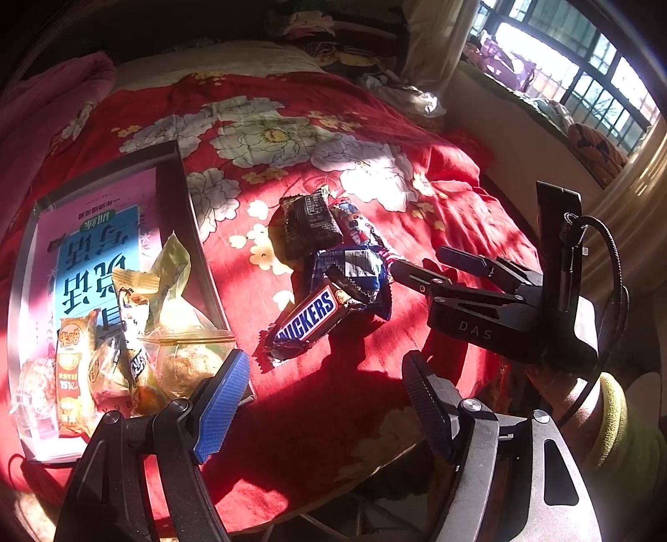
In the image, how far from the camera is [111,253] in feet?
0.582

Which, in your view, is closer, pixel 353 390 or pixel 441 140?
pixel 353 390

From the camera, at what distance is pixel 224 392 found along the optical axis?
86 millimetres

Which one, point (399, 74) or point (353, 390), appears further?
point (399, 74)

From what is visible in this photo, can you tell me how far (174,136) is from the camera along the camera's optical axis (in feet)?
0.910

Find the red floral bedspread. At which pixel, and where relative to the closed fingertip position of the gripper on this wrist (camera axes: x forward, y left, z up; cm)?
(333, 395), offset (4.1, -0.4, -4.3)

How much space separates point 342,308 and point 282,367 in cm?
6.0

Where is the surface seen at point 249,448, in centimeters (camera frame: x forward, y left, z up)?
(14.1, 5.2, -10.8)

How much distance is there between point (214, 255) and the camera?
208 mm

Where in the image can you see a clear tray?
(190,225)

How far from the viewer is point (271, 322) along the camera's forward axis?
0.627 ft

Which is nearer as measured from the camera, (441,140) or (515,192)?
(441,140)

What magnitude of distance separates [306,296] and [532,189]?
63.44 inches

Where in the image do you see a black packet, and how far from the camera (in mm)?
(310, 227), 211 mm

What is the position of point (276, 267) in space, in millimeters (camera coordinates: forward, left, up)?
(213, 43, 15)

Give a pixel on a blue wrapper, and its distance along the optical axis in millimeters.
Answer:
[354,271], 200 millimeters

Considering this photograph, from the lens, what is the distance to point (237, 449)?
0.454 ft

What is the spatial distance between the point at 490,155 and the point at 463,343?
155.0 cm

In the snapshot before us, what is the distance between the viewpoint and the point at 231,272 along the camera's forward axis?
20.2 cm

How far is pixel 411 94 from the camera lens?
1.023 meters

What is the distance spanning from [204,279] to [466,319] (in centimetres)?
17.0
